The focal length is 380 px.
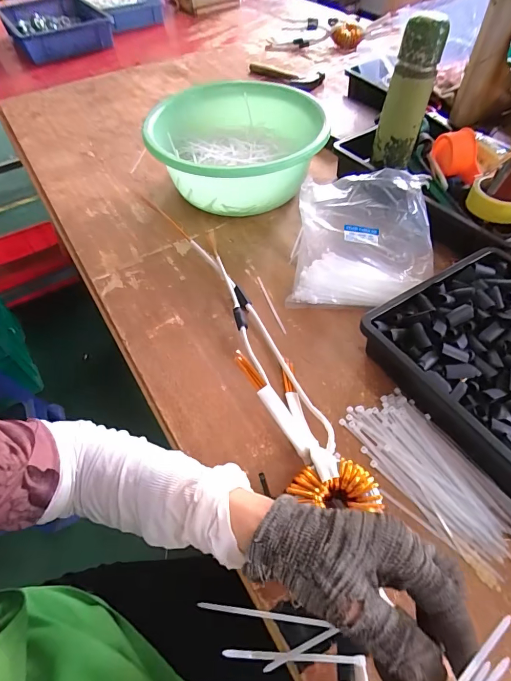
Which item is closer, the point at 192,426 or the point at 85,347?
the point at 192,426

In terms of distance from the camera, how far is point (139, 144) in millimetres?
837

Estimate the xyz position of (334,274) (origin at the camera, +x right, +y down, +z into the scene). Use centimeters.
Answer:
(11.3, -9.5, 54.5)

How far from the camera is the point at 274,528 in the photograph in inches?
9.27

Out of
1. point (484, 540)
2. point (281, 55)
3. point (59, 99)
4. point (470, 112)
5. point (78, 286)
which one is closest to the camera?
point (484, 540)

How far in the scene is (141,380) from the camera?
0.49 meters

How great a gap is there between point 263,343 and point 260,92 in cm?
51.4

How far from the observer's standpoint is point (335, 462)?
36.7 cm

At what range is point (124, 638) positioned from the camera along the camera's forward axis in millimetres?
392

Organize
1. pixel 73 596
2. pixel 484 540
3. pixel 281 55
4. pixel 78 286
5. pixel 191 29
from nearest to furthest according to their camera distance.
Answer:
1. pixel 484 540
2. pixel 73 596
3. pixel 281 55
4. pixel 191 29
5. pixel 78 286

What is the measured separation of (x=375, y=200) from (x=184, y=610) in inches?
24.51

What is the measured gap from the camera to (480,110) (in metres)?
0.82

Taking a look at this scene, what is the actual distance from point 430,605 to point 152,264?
56.0 centimetres

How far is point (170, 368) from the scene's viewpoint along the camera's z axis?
0.49 m

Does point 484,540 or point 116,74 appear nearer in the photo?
point 484,540

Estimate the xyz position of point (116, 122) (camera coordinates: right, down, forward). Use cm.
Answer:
(-32.4, -50.8, 89.0)

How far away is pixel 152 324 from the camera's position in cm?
53.3

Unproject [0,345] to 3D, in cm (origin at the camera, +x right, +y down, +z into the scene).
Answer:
(-74.8, 1.4, 111.8)

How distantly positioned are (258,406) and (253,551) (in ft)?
0.75

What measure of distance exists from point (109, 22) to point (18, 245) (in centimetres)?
92.9

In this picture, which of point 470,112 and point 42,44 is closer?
point 470,112

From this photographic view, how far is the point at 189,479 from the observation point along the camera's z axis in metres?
0.29

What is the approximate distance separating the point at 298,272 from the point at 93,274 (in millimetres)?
320
